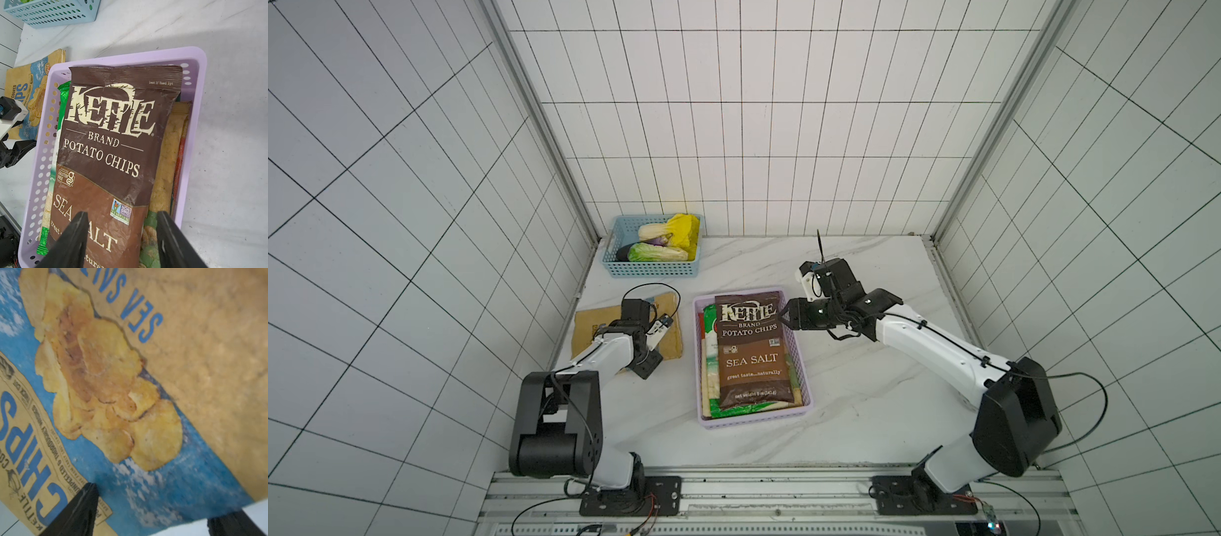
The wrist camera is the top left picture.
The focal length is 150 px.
Operator: Homework: in the wrist camera image, how far above or below the gripper axis is the lilac basket seen at x=193, y=60?
Robot: Up: 3 inches.
Operator: how far in front of the tool tip is the tan CHIPS bag seen at x=29, y=92, along the approach
Robot: Approximately 14 inches.
Operator: The tan CHIPS bag seen at x=29, y=92 is to the right of the end effector, true?
Robot: No.
Operator: How much space is there between your fingertips and the brown Kettle potato chips bag seen at x=110, y=144?
Robot: Approximately 4 inches.
Operator: Sideways, where's the lilac basket seen at x=193, y=60 compared to the fingertips?
Robot: Right: 3 inches.
